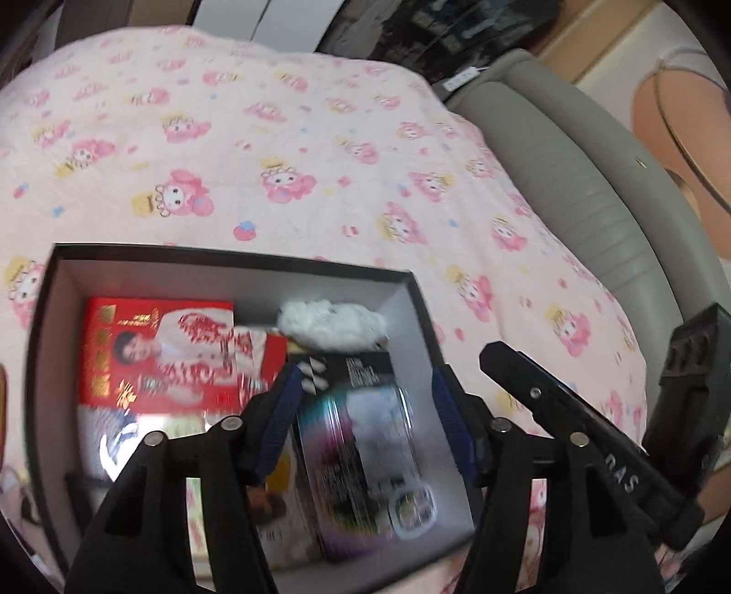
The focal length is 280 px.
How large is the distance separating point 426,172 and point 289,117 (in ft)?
0.98

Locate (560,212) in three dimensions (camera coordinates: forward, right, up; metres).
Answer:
(0.628, 0.562, 0.247)

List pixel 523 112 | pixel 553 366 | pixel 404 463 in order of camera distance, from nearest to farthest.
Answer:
pixel 404 463, pixel 553 366, pixel 523 112

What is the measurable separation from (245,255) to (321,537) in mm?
213

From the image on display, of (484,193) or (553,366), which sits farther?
(484,193)

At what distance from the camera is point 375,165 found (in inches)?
18.82

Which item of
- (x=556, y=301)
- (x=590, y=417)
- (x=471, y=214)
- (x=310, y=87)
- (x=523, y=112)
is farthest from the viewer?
(x=523, y=112)

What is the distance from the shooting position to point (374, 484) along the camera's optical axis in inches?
7.27

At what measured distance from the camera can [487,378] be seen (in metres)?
0.35

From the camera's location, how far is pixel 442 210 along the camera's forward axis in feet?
1.61

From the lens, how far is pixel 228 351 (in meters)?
0.19

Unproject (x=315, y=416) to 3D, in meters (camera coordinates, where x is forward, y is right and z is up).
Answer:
(0.200, -0.037, -0.090)

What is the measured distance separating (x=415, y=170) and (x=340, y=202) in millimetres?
232

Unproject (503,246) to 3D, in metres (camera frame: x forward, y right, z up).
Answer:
(0.458, 0.254, 0.094)

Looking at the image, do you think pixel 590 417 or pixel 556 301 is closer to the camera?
pixel 590 417

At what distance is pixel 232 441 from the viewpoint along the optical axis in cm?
6.7

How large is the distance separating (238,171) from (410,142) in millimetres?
416

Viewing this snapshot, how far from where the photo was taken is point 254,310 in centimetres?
22.6

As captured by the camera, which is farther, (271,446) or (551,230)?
(551,230)

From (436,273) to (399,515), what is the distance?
1.062ft

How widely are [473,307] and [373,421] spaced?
261 mm

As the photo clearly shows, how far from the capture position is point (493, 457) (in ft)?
0.22

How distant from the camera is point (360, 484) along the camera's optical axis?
0.18m
